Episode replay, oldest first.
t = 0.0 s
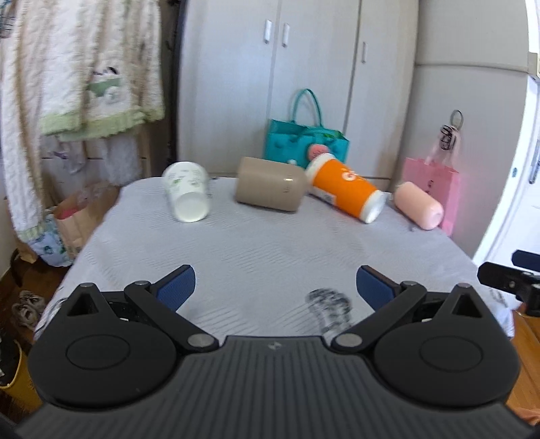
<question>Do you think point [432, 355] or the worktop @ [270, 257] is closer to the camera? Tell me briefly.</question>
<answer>Point [432, 355] is nearer.</answer>
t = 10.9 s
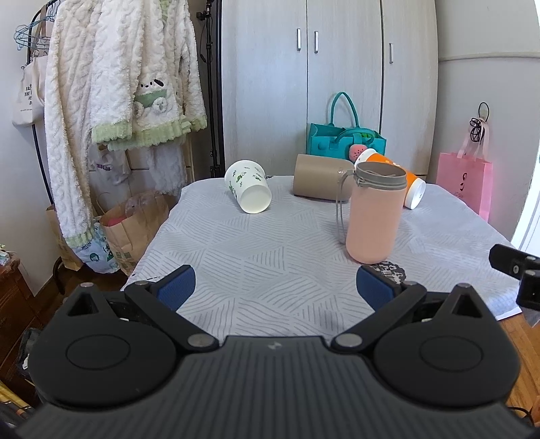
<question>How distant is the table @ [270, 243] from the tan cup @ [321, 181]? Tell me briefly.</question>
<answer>Just about 154 millimeters.</answer>
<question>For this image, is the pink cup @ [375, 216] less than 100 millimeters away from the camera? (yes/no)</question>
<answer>no</answer>
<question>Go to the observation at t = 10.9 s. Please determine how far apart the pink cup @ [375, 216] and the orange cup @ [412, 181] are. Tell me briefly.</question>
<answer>I'd say 213 millimeters.</answer>
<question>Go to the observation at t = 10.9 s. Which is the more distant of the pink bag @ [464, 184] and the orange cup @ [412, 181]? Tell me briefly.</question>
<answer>The more distant is the pink bag.</answer>
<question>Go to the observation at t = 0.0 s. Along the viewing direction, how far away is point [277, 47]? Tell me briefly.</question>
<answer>That's 821 millimeters.</answer>
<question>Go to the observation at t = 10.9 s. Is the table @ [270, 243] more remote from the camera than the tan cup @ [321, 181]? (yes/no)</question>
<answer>no</answer>
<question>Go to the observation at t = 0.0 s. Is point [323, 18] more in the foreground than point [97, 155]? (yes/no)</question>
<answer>yes</answer>
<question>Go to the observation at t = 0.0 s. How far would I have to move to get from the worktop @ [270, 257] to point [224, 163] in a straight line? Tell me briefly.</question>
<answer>The distance is about 765 millimeters.</answer>
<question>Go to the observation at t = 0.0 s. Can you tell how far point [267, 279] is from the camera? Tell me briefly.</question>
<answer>Its depth is about 268 millimeters.</answer>
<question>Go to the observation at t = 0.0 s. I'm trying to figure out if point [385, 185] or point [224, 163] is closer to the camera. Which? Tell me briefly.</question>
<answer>Looks like point [224, 163].</answer>
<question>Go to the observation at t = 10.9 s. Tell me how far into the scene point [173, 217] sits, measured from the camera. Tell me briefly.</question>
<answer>Its depth is about 379 millimeters.</answer>
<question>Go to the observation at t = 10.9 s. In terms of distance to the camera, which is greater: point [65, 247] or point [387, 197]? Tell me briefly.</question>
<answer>I'd go with point [65, 247].</answer>
